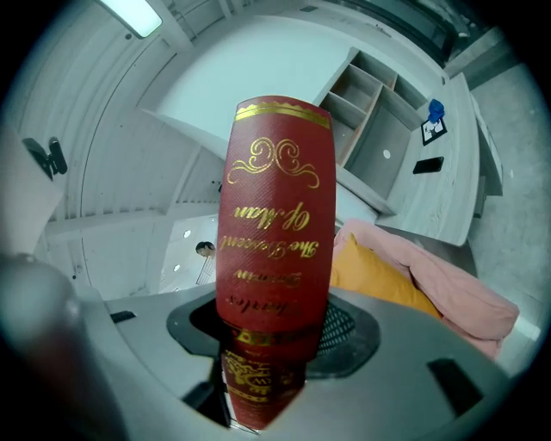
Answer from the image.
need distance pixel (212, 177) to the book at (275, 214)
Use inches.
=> 121.9
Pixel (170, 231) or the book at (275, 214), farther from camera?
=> pixel (170, 231)
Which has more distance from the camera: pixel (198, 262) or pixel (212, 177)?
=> pixel (198, 262)
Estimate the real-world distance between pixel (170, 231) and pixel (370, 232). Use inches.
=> 108.0
